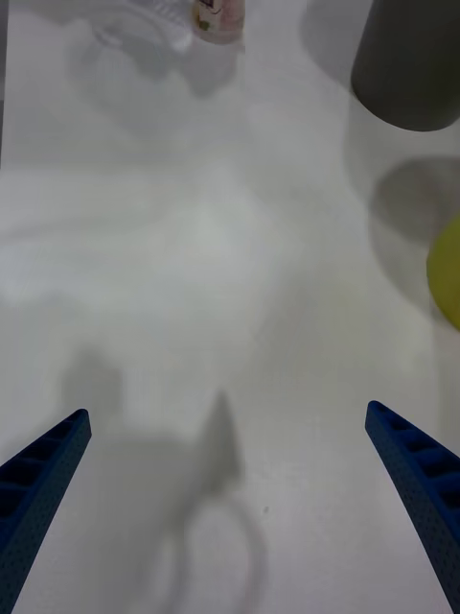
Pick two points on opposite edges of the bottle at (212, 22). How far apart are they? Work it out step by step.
Actual size ≈ 6.9 cm
Edges: (193, 22), (243, 22)
Size in pixels = 243 - 193 = 50 px
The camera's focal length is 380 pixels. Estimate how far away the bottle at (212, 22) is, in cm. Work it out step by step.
Distance from the camera = focal length * actual size / size in pixels = 380 * 6.9 / 50 = 52.4 cm
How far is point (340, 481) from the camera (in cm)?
31.3
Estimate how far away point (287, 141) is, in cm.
46.0
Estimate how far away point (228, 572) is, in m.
0.275
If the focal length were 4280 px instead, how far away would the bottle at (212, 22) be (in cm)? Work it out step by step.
Distance from the camera = focal length * actual size / size in pixels = 4280 * 6.9 / 50 = 590.6 cm
